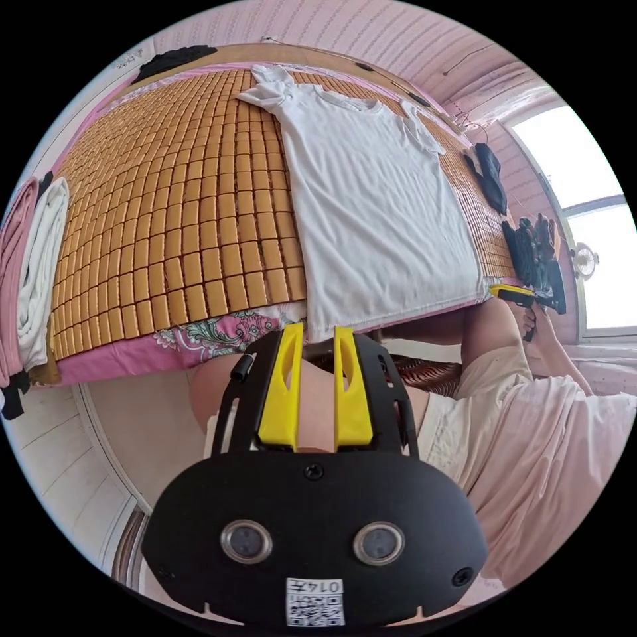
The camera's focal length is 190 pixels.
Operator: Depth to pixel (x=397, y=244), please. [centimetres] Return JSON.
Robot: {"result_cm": 30.8}
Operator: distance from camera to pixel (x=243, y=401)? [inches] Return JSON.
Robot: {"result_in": 2.8}
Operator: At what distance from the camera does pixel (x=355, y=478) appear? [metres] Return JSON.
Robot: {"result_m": 0.044}
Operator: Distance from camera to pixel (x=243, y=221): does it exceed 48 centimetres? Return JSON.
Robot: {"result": false}
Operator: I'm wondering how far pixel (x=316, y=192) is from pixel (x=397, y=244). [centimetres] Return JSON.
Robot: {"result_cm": 16.9}
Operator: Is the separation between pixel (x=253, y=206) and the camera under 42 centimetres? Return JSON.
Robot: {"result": true}
